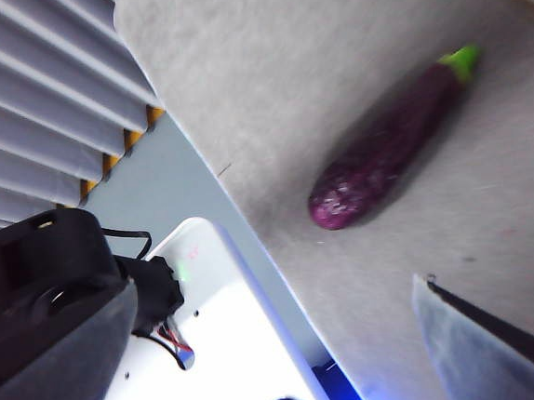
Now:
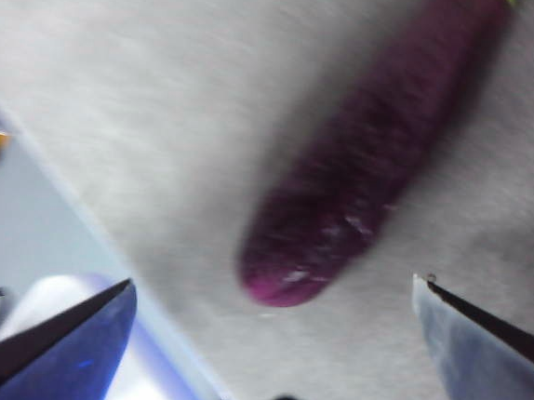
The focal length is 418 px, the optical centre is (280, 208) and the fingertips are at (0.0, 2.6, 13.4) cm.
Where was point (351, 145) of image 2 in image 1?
[373, 141]
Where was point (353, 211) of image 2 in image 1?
[373, 173]
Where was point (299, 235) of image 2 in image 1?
[343, 184]
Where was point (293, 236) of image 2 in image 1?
[340, 185]
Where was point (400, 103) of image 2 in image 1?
[401, 123]
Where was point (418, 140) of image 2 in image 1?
[410, 143]
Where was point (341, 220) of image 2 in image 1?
[367, 177]
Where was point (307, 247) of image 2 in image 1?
[348, 191]
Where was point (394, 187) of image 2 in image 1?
[397, 167]
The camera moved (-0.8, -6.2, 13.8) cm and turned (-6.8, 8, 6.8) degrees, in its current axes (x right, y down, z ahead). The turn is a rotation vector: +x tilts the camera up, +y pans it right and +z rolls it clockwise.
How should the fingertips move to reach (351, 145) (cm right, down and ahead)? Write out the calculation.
In image 1: (373, 141)
Lens distortion: small
With the camera's turn undone = (373, 141) rotated by (6.8, -8, -6.8) degrees = (303, 84)
Disparity in y = 84 - 145 = -61 px
Pixels from centre = 84 - 208 = -124 px
Depth = (focal length * move down - pixels from centre * move ahead) / disparity = (418 * (-6.2) - (-124) * 13.8) / (-61) = (-2591.6 - (-1711.2)) / (-61) = -880.4 / (-61) = 14.4 cm
Right of the camera = (x - centre x) * depth / focal length = (351 - 280) * 14.4 / 418 = 2.4 cm
Down from the camera = (y - centre y) * depth / focal length = (145 - 208) * 14.4 / 418 = -2.2 cm
From the fingertips = (right, down, depth) - fingertips = (2.4, -2.2, 14.4) - (0.0, 2.6, 13.4) = (2.4, -4.8, 1.0) cm
Would closing now pinch that exact spot? no
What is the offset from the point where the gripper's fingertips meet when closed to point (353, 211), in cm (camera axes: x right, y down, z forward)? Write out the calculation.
In image 1: (373, 173)
Lens distortion: small
With the camera's turn undone = (373, 173) rotated by (6.8, -8, -6.8) degrees = (307, 116)
Disparity in y = 116 - 211 = -95 px
Pixels from centre = 116 - 208 = -92 px
Depth = (focal length * move down - pixels from centre * move ahead) / disparity = (418 * (-6.2) - (-92) * 13.8) / (-95) = (-2591.6 - (-1269.6)) / (-95) = -1322 / (-95) = 13.9 cm
Right of the camera = (x - centre x) * depth / focal length = (353 - 280) * 13.9 / 418 = 2.4 cm
Down from the camera = (y - centre y) * depth / focal length = (211 - 208) * 13.9 / 418 = 0.1 cm
From the fingertips = (right, down, depth) - fingertips = (2.4, 0.1, 13.9) - (0.0, 2.6, 13.4) = (2.4, -2.5, 0.5) cm
Would closing now pinch that exact spot? no
